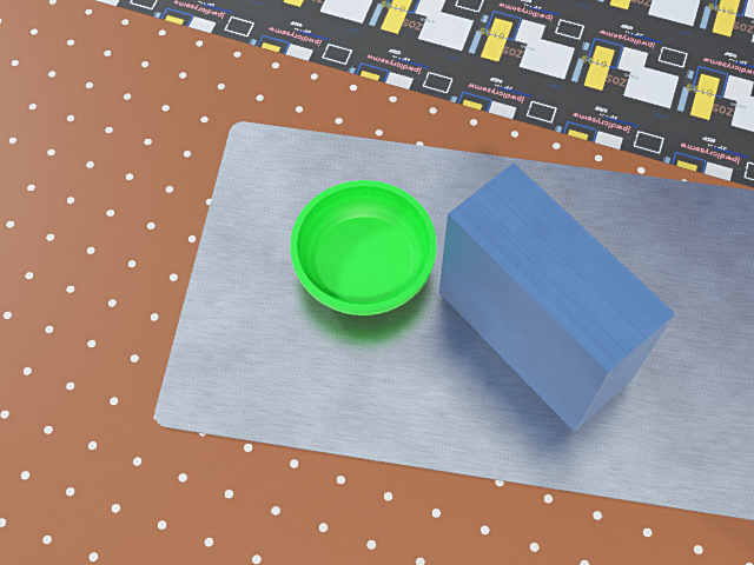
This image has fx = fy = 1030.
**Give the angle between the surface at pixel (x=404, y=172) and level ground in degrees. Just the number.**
0

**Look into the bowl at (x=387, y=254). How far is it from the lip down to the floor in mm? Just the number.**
24

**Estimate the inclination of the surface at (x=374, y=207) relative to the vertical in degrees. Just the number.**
43

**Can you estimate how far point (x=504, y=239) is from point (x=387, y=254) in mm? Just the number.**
140

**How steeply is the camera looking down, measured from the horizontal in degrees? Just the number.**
65

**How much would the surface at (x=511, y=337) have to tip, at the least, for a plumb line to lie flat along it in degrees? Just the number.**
0

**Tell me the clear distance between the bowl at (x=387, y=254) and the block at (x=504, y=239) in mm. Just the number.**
7

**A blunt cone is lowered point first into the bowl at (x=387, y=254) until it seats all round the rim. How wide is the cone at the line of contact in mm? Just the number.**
95

